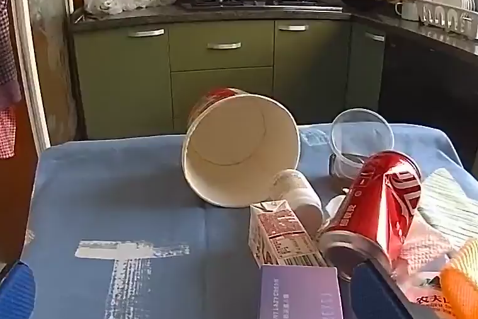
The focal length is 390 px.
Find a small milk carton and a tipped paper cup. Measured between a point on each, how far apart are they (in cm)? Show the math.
Small milk carton: at (282, 236), depth ≈ 31.6 cm
Tipped paper cup: at (241, 154), depth ≈ 46.4 cm
Gap in the image plane ≈ 7.2 cm
Depth gap = 46.4 - 31.6 = 14.8 cm
Straight-line distance = √(gap in the image plane² + depth gap²) = √(7.2² + 14.8²) = 16.5 cm
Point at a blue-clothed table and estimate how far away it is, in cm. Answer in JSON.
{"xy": [128, 185], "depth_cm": 49.5}
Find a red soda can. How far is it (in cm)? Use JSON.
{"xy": [376, 210], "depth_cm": 26.6}
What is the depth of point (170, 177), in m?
0.507
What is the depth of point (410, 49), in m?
1.237
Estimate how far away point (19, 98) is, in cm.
101.8
